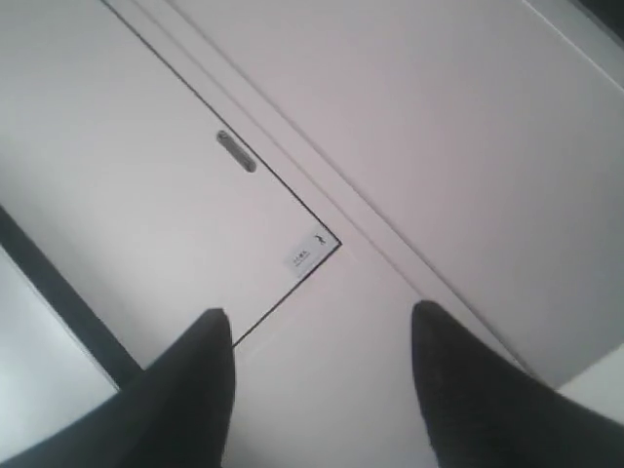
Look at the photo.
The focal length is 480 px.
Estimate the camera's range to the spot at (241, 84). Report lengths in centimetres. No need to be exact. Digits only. 75
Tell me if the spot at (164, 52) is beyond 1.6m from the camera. No
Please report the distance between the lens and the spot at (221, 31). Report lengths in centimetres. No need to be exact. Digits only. 75
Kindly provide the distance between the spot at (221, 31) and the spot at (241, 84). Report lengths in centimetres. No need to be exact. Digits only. 9
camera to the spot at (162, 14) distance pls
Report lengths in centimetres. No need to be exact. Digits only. 76
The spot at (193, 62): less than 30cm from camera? No
